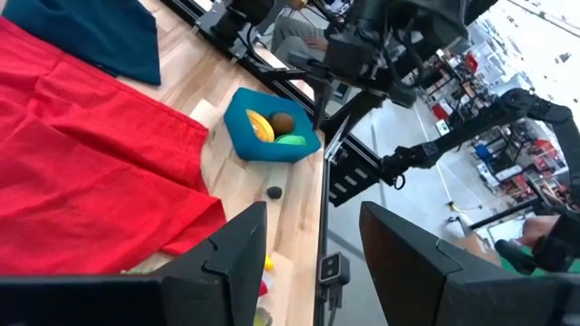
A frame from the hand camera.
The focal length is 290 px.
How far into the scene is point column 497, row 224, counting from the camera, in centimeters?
396.8
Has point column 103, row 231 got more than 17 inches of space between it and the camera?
No
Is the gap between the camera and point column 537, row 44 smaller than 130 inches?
No
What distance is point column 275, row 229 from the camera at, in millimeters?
503
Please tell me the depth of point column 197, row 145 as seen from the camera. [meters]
0.487
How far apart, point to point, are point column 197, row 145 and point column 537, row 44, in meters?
5.417
